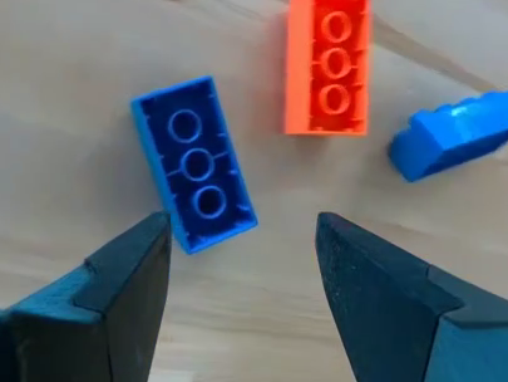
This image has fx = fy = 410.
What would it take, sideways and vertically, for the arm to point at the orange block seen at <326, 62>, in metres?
0.039 right; 0.036 up

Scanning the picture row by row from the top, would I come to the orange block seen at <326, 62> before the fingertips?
yes

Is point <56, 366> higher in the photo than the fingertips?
no

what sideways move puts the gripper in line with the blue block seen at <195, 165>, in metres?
0.018 left

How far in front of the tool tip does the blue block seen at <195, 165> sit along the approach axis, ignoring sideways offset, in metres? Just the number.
0.060

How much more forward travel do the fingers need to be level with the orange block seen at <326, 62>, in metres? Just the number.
0.086

